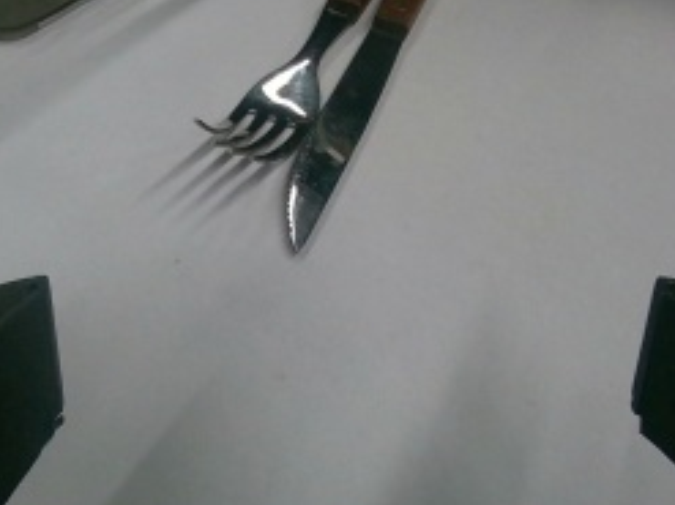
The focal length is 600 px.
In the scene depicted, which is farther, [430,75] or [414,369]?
[430,75]

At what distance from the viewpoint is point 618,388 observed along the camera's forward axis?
14.8 centimetres

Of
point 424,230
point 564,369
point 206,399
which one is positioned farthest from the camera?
point 424,230

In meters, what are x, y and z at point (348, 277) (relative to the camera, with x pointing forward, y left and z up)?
(0.154, -0.002, -0.006)

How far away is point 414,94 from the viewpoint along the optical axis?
8.17 inches

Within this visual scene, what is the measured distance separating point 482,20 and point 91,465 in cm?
21.9

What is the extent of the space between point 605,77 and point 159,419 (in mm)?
206

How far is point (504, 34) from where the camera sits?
24.3cm

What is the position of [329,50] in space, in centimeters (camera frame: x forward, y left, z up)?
(21.4, 0.3, 7.3)

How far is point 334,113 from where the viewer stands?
0.624ft

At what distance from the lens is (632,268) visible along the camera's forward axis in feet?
0.572

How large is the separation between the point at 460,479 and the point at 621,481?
1.44 inches

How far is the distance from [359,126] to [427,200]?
3.4 centimetres

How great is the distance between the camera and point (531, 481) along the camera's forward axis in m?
0.129

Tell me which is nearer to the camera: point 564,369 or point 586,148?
point 564,369

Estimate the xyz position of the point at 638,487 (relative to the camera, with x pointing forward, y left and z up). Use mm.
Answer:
(133, -65, -51)

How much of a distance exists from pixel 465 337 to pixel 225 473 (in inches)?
2.64

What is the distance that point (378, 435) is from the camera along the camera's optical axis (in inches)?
5.08

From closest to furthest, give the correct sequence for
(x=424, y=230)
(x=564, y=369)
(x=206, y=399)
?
(x=206, y=399), (x=564, y=369), (x=424, y=230)

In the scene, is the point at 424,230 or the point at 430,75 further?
the point at 430,75

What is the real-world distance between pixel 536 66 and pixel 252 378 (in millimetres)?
169

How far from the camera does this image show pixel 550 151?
0.658 ft

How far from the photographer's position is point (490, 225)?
17.5cm
